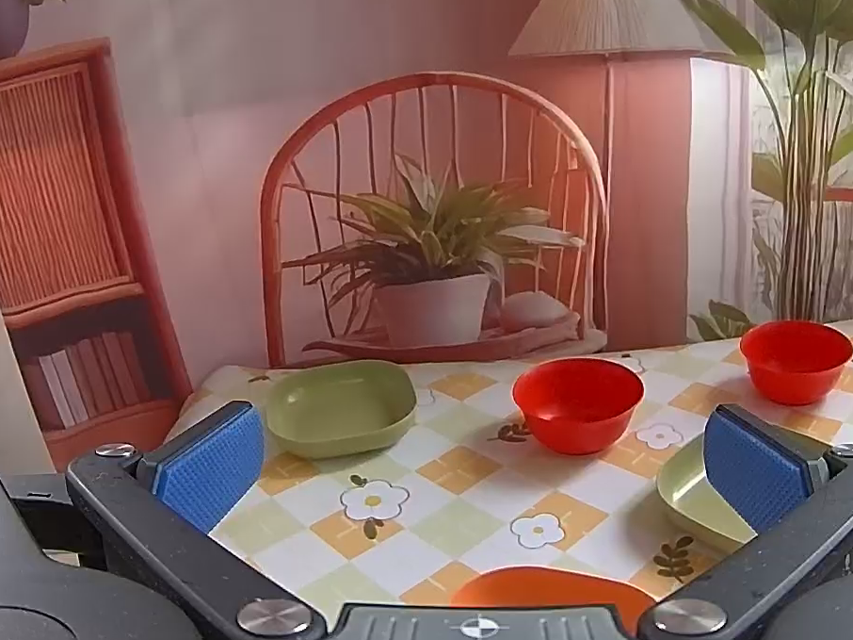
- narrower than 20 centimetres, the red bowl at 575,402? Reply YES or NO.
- YES
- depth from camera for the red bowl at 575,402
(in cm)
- about 66.5 centimetres
